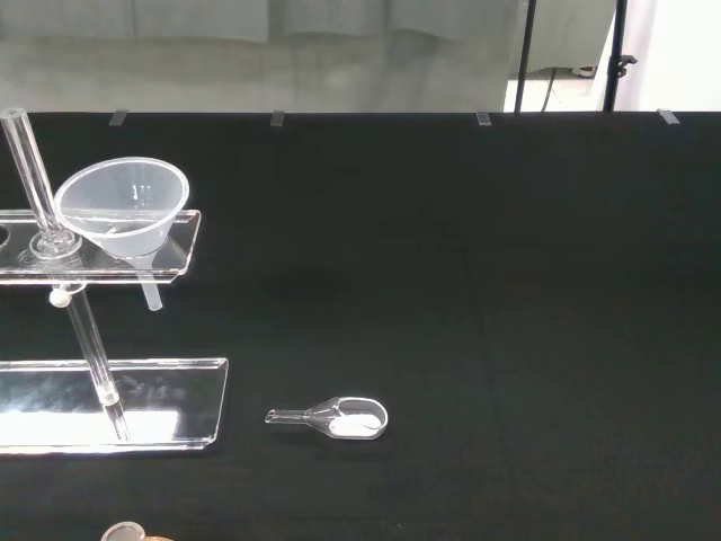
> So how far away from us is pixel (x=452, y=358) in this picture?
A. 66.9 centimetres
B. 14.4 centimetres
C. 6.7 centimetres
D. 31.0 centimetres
A
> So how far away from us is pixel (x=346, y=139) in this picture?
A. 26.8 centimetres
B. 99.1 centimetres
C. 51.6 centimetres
B
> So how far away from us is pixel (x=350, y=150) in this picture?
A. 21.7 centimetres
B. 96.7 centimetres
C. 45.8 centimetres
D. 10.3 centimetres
B
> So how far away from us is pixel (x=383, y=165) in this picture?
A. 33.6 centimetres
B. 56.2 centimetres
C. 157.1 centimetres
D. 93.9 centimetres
D
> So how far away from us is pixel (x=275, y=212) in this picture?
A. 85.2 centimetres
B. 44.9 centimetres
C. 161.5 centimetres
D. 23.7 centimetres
A
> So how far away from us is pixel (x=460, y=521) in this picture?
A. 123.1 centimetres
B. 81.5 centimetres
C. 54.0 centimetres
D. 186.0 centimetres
C
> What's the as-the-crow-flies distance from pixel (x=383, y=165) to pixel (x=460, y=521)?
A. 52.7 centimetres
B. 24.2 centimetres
A
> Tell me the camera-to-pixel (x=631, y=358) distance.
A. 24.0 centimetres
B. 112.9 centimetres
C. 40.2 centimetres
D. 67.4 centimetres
D
